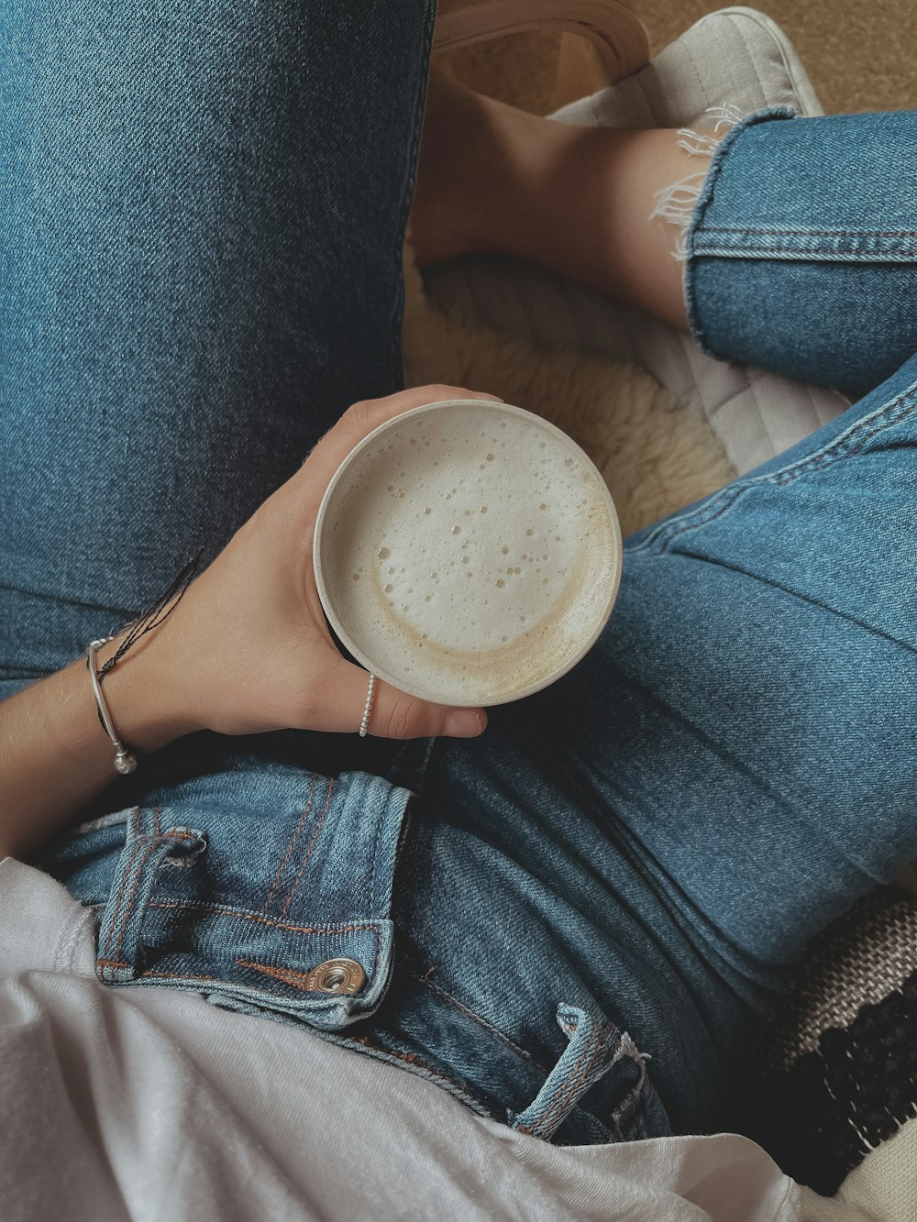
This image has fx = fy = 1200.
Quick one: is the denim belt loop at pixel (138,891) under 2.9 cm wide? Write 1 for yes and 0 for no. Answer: 1
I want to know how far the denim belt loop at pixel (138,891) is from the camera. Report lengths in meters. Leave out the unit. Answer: 0.388
